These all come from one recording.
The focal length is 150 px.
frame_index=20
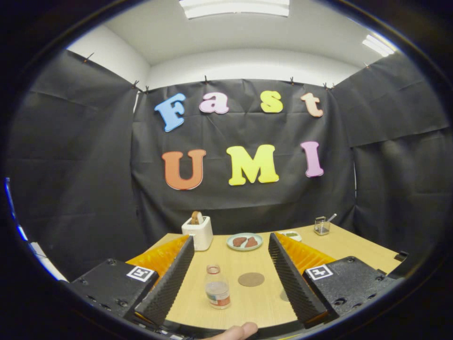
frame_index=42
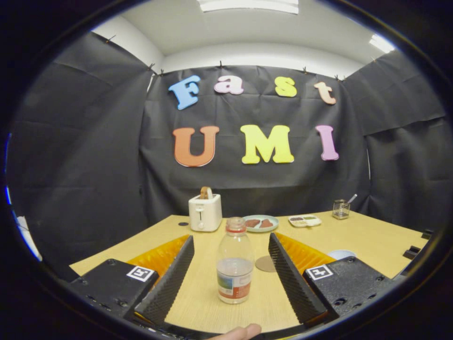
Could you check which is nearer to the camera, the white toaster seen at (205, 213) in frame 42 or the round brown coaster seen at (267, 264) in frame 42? Checking the white toaster seen at (205, 213) in frame 42 against the round brown coaster seen at (267, 264) in frame 42, the one with less depth is the round brown coaster.
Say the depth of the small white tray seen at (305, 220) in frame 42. Relative to the camera, the small white tray seen at (305, 220) in frame 42 sits at a depth of 66.4 cm.
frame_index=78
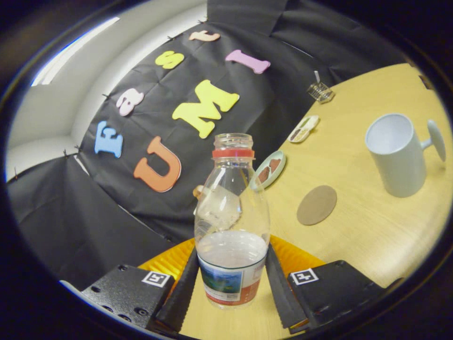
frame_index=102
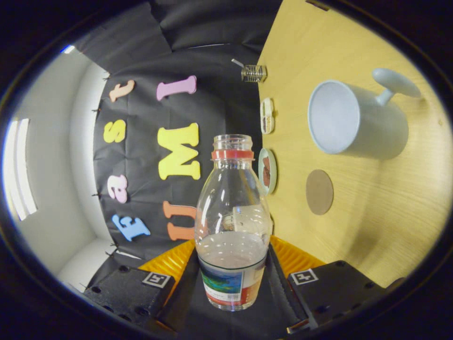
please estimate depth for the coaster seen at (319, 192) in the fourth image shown The depth of the coaster seen at (319, 192) in the fourth image shown is 28.1 cm.
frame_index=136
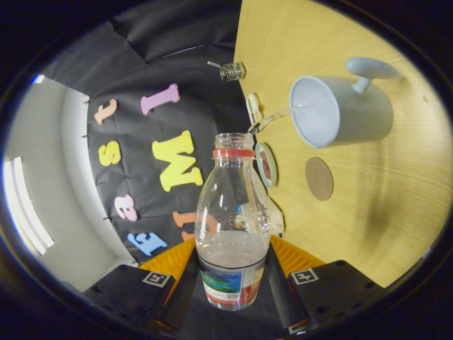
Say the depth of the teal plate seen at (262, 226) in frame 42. The teal plate seen at (262, 226) in frame 42 appears at a camera distance of 64.8 cm.
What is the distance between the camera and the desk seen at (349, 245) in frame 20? In camera coordinates, the desk seen at (349, 245) in frame 20 has a depth of 49.2 cm.
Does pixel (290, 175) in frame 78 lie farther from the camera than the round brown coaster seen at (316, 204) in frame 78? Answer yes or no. Yes.
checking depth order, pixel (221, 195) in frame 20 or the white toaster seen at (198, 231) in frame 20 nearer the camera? Between pixel (221, 195) in frame 20 and the white toaster seen at (198, 231) in frame 20, the one that comes first in depth is the white toaster seen at (198, 231) in frame 20.
